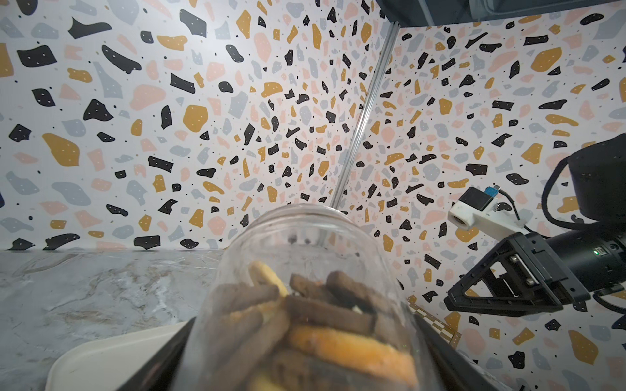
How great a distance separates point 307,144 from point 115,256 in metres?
0.616

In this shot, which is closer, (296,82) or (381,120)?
(296,82)

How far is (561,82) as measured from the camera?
0.586m

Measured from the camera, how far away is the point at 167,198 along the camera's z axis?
56.6 cm

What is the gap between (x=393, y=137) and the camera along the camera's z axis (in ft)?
2.841

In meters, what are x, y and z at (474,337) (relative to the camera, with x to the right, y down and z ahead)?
(0.473, 0.358, 0.625)

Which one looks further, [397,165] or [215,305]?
[397,165]

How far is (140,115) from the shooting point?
481 millimetres

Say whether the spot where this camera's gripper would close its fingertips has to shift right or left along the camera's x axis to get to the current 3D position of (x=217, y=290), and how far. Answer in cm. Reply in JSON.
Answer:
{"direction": "left", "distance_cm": 3.0}

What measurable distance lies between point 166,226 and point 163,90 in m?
0.314

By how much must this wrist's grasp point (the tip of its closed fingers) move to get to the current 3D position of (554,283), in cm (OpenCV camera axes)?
(22.5, 1.8, 10.5)

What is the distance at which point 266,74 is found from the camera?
630 mm

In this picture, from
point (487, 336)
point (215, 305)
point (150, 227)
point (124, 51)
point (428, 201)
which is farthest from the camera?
point (428, 201)

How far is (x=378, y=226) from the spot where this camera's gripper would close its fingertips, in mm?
820

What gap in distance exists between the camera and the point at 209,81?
0.547m

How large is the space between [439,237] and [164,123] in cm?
84.7

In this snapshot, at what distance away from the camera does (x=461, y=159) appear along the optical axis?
71.1 centimetres

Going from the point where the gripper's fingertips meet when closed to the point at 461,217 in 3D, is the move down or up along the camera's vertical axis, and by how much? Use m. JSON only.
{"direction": "up", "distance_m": 0.033}

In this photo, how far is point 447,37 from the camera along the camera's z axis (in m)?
0.784

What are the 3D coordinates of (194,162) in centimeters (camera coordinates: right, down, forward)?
(-30.5, -10.4, 58.4)

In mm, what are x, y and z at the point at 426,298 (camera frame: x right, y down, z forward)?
(389, 295, 723)

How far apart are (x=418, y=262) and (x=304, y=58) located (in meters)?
0.738

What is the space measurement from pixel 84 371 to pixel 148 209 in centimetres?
35.8

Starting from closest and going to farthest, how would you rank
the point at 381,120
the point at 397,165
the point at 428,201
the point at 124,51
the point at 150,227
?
the point at 124,51 → the point at 150,227 → the point at 428,201 → the point at 397,165 → the point at 381,120

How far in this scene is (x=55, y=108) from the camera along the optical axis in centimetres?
39.9

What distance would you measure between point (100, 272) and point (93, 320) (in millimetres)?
121

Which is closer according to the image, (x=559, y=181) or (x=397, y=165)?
(x=559, y=181)
